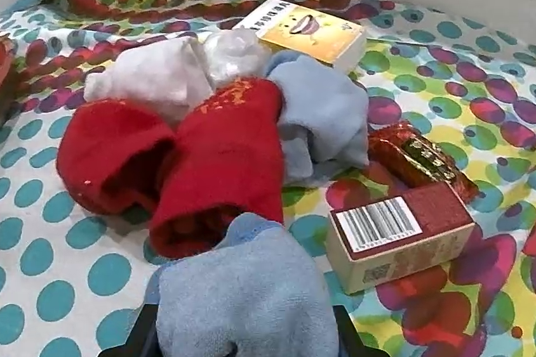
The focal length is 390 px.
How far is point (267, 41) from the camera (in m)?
0.253
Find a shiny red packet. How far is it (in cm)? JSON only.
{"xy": [423, 159], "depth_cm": 18.8}
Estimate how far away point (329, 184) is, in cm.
20.9
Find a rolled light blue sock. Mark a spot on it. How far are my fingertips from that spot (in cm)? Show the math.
Where the fingertips would meet: at (247, 322), depth ≈ 12.9 cm
Rolled light blue sock: at (245, 324), depth ≈ 9.5 cm
Ahead = object depth - fingertip depth = 9.5 - 12.9 = -3.4 cm
Right of the fingertips ≈ -0.1 cm
Down from the fingertips ≈ -0.9 cm
Total distance = √(ahead² + right² + down²) = √((-3.4)² + (-0.1)² + (-0.9)²) = 3.5 cm
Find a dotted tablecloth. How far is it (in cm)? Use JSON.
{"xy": [4, 292], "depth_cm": 19.2}
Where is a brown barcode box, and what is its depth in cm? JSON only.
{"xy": [397, 235], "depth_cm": 15.1}
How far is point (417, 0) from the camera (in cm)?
31.5
